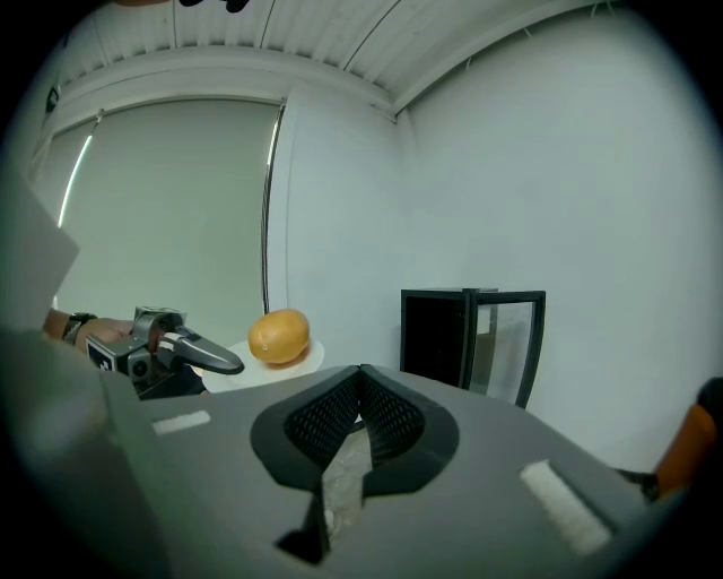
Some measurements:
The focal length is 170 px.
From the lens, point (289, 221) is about 76.5 centimeters away.
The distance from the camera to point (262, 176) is 71.8 centimeters.
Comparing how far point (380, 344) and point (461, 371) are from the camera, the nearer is point (461, 371).
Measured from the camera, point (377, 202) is 105.0 centimeters away.
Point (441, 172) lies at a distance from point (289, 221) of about 98.8 centimeters.
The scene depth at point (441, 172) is 94.6 centimeters.
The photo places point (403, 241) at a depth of 117.2 centimeters.
